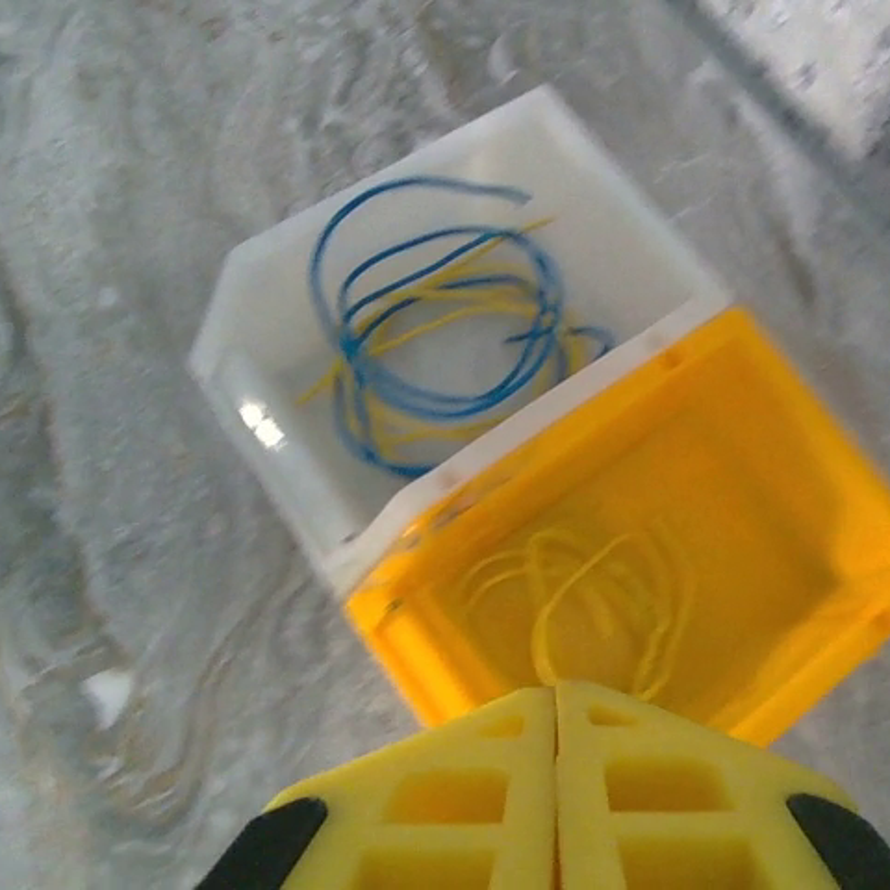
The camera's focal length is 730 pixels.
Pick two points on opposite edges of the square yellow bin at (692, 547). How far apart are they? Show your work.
Real size ~ 12.2 cm
Edge pixels: (523, 445), (773, 739)
Apparent size = sqrt((773 - 523)**2 + (739 - 445)**2) = 386 px
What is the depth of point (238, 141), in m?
0.37
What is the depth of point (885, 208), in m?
0.39
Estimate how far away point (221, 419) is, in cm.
32.4
